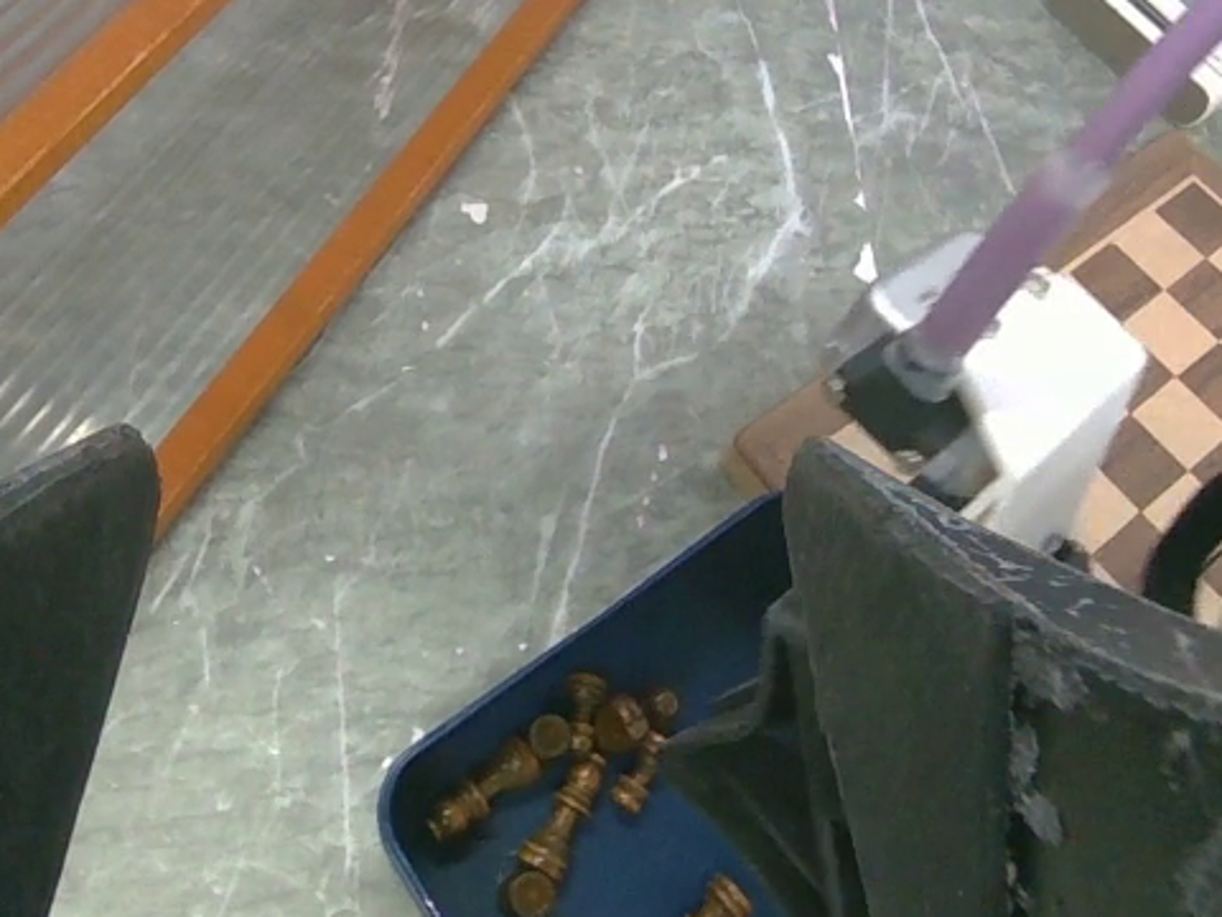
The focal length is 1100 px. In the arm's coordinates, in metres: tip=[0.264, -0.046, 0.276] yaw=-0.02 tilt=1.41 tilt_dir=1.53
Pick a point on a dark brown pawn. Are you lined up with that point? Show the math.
Dark brown pawn: at (510, 773)
Spot straight below the gripper: (413, 754)
Offset right in the image: about 0.032 m
Offset up in the image: about -0.007 m
Image right, in the arm's axes = (cos(yaw), sin(yaw)) = (cos(-0.02), sin(-0.02)) = (1.000, -0.020)
Image up, in the arm's axes = (-sin(yaw), cos(yaw)) = (0.020, 1.000)
Move = offset right * image right + offset up * image up = 0.032 * (1.000, -0.020) + (-0.007) * (0.020, 1.000) = (0.032, -0.008) m
Goal = tip + move = (0.264, -0.046) + (0.032, -0.008) = (0.296, -0.054) m
Distance to move = sqrt(0.032^2 + (-0.008)^2) = 0.033 m
Lined up (within 0.02 m)? 0.033 >= 0.02, so no
